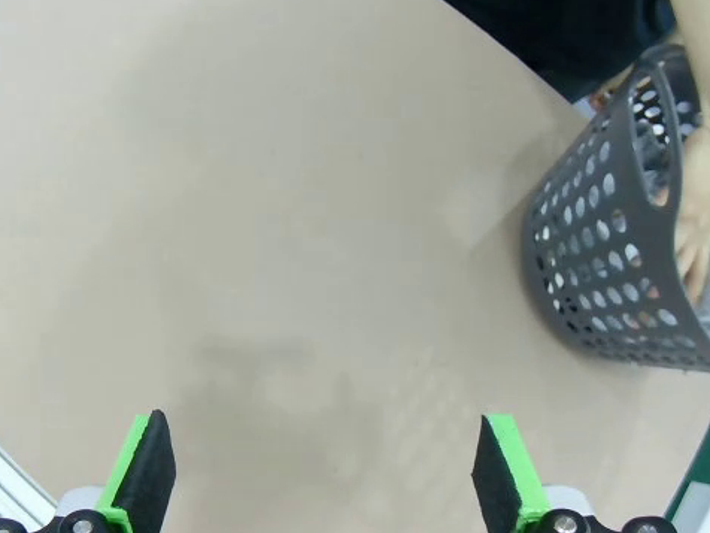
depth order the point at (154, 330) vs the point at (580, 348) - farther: the point at (580, 348)
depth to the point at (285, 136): 17 inches
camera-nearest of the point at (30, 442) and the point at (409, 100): the point at (30, 442)
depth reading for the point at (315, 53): 18 inches
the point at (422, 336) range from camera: 17 inches
